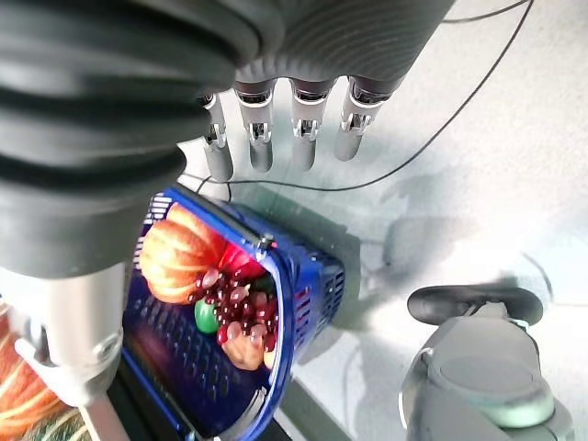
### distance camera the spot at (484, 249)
55.4 cm.

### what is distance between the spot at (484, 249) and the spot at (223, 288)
48.8 cm.

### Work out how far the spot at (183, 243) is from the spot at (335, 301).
33.7 cm.

